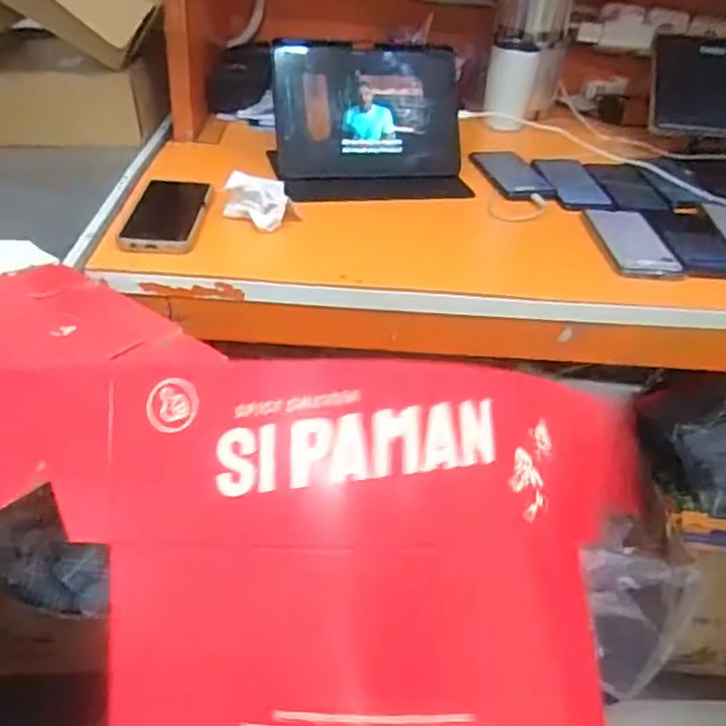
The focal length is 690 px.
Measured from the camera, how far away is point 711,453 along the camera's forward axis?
45.79 inches

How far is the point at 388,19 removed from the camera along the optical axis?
46.28 inches

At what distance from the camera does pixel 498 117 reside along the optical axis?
113.6cm

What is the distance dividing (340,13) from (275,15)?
0.407 feet

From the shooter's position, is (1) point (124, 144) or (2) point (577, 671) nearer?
(2) point (577, 671)

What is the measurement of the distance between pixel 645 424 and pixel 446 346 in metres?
0.64

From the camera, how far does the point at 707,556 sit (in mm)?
1011

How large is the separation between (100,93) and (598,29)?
852 mm

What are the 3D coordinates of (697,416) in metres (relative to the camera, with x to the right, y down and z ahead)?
(0.568, 0.090, 1.176)

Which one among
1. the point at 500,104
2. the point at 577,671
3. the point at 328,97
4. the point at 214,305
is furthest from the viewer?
the point at 500,104

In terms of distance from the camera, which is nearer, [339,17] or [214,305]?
[214,305]

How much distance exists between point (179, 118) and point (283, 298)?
42.3 cm

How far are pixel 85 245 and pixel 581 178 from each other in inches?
26.64

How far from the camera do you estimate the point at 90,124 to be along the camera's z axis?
943mm

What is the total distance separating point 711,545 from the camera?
101.3 centimetres

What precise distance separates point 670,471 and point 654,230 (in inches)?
20.52

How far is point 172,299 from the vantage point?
2.314ft

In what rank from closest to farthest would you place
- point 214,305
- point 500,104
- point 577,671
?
1. point 577,671
2. point 214,305
3. point 500,104

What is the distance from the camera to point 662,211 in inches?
35.67

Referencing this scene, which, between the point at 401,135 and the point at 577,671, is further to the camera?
the point at 401,135

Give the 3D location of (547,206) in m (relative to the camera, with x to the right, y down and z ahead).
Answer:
(0.240, -0.204, 0.901)

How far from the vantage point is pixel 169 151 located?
0.92m

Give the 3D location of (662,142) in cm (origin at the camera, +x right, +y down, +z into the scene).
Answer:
(49.2, -36.3, 113.8)
